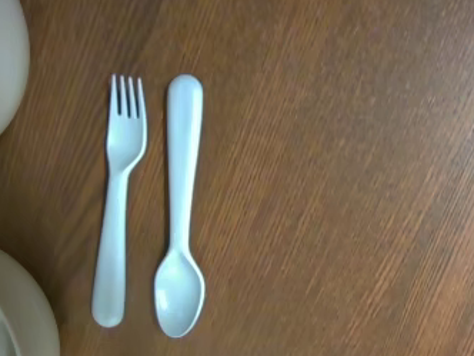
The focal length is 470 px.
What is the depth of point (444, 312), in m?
0.284
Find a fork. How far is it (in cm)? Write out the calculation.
Pixel: (126, 143)
Edge pixels: (110, 327), (131, 77)
Span in the image = √((131 − 110)² + (327 − 77)²) = 251 px
Physical span ≈ 16.2 cm
Distance = focal length × physical span ÷ span in the image = 470 × 16.2 ÷ 251 = 30.3 cm
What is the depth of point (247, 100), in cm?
28.0
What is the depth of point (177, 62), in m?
0.282
